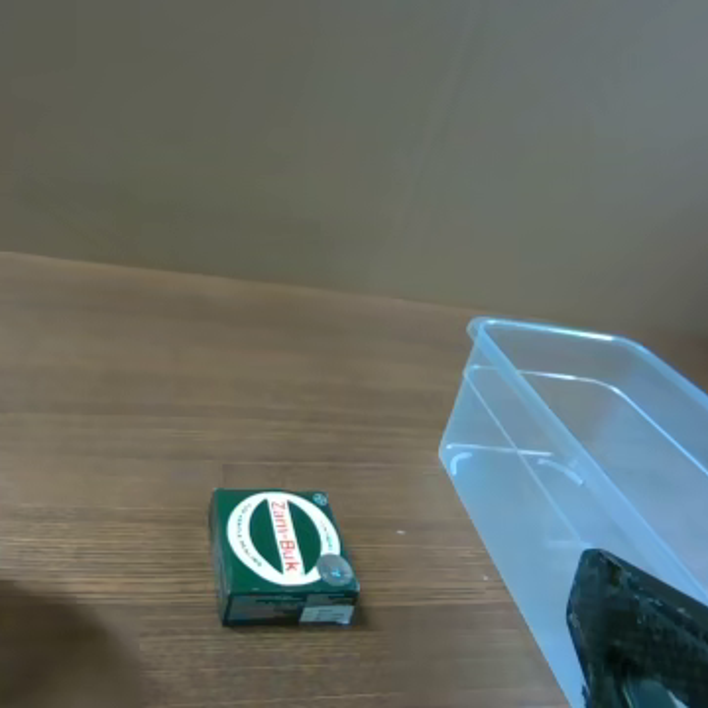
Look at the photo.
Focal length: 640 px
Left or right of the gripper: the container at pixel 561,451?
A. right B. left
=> A.
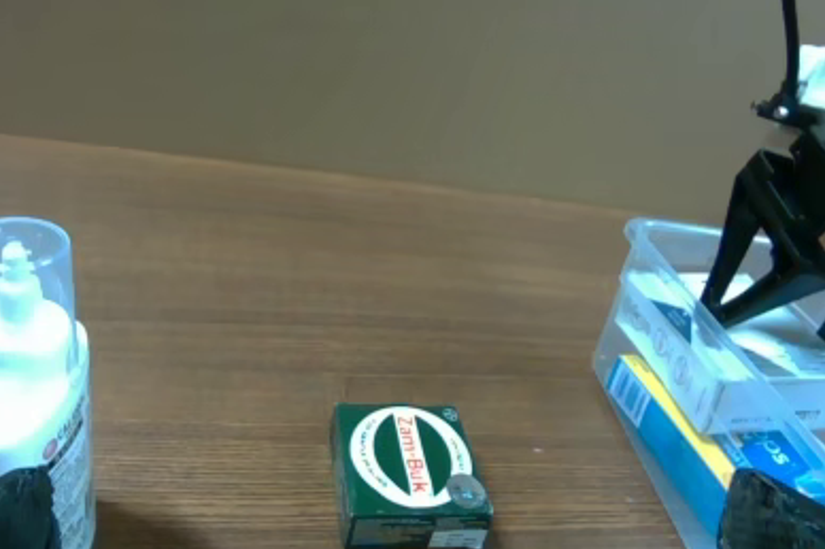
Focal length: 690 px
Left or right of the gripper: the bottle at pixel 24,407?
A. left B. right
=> A.
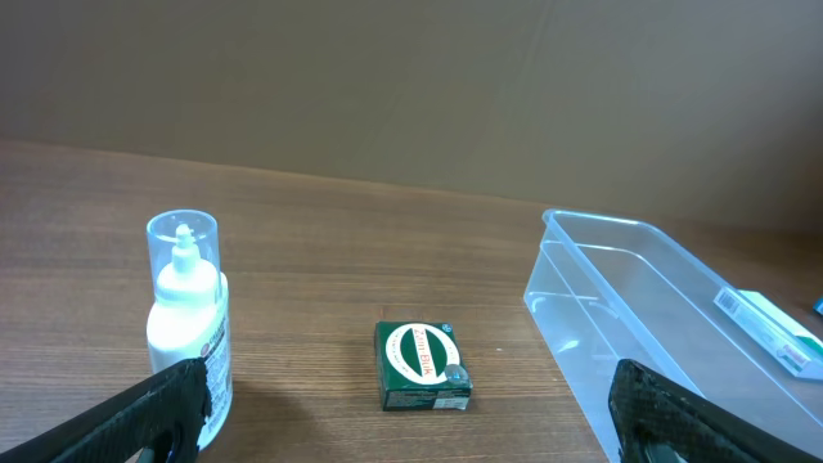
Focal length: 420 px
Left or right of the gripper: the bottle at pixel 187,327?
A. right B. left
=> B.
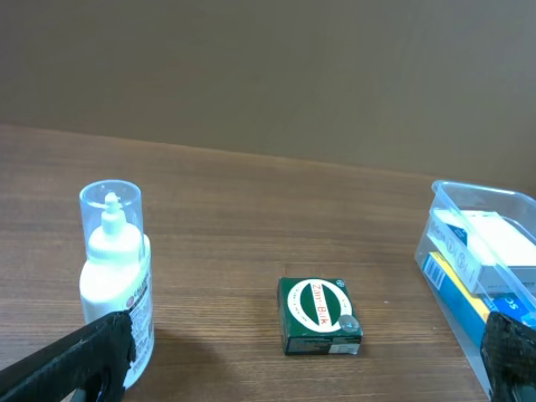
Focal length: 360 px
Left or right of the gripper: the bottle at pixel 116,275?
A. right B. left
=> B.
